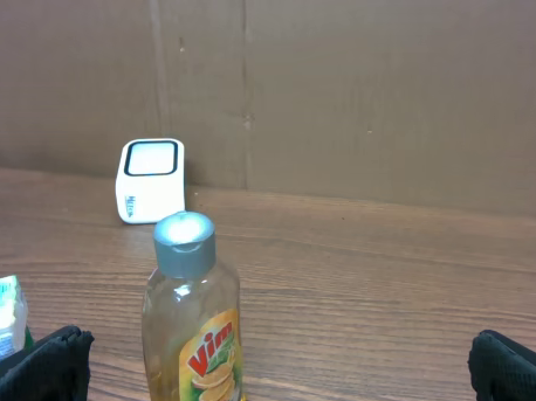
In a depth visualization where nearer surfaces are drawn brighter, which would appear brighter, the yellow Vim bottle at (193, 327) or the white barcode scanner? the yellow Vim bottle
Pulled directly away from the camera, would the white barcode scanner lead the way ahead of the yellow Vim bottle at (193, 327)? yes
